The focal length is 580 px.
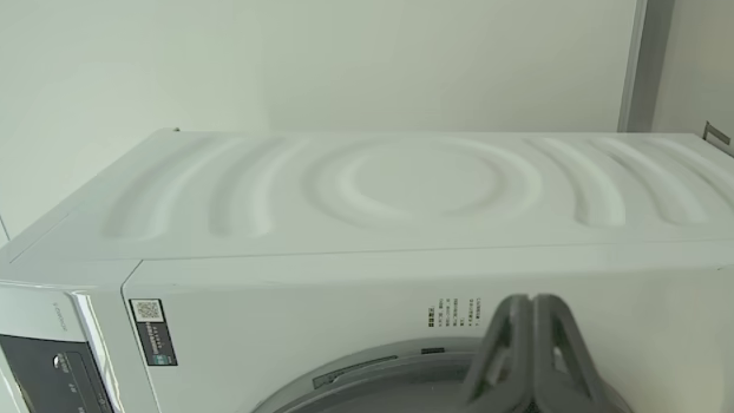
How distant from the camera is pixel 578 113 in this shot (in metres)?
0.965

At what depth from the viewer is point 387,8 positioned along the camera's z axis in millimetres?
954

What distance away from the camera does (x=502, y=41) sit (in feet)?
3.104

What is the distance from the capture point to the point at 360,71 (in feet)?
3.223

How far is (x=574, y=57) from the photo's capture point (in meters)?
0.941

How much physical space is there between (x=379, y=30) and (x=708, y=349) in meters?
0.698

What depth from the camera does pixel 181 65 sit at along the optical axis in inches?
39.16

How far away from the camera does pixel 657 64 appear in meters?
0.990

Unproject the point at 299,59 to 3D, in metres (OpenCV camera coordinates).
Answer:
(-0.096, -0.220, 0.987)

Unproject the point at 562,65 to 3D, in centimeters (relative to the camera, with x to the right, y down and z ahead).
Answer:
(31.4, -23.3, 94.6)

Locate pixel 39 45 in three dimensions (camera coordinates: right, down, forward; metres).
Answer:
(-0.456, -0.222, 0.999)

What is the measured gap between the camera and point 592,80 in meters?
0.947

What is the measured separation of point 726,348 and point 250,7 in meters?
0.812

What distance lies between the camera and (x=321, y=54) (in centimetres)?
98.3
